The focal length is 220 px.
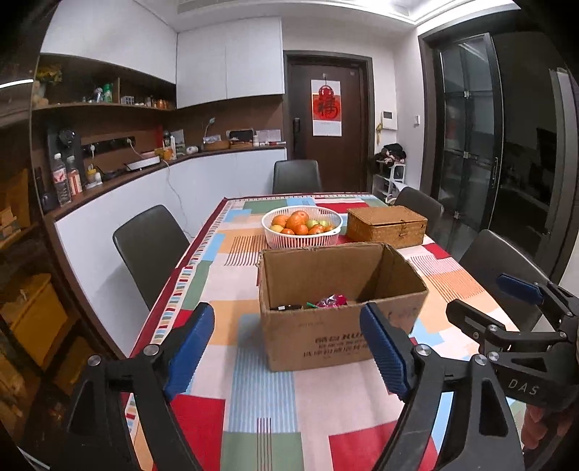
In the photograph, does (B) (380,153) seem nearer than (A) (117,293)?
No

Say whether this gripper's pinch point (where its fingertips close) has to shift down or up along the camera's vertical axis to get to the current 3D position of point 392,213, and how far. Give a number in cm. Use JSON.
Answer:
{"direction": "up", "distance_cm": 14.5}

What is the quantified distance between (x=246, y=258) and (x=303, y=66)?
2379 mm

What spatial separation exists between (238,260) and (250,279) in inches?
4.11

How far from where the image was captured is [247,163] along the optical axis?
1927mm

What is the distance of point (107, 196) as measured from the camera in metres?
0.80

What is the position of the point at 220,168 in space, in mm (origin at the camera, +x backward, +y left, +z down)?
(-1929, 618, -727)

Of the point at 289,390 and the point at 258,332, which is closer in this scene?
the point at 289,390

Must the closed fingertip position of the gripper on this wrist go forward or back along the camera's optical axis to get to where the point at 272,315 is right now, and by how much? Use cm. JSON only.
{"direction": "forward", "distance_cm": 11.9}

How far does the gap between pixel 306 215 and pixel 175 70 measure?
200.9cm

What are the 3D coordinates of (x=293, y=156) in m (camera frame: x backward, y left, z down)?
(-2.349, -0.070, -1.007)

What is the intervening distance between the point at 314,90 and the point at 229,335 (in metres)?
2.52

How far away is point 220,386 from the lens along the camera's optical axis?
0.974 feet

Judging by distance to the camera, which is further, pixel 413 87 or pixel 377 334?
pixel 413 87

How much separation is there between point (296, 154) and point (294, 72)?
991mm

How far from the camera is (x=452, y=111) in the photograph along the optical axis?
119.0cm

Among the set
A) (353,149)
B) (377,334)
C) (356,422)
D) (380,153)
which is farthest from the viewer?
(353,149)

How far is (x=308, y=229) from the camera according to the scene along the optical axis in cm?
68.9

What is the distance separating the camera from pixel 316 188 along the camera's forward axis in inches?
68.94

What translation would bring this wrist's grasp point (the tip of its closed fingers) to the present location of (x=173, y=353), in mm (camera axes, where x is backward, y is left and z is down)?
(52, 48, 11)

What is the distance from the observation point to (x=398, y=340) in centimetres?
8.6

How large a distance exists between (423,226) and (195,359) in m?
0.77

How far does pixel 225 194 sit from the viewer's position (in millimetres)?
2043

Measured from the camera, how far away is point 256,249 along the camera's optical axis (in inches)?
27.31

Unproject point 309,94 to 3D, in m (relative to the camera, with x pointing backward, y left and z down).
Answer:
(-2.029, -0.252, -1.672)

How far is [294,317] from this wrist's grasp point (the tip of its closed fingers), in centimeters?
13.2

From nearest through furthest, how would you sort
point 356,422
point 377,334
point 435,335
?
1. point 377,334
2. point 356,422
3. point 435,335
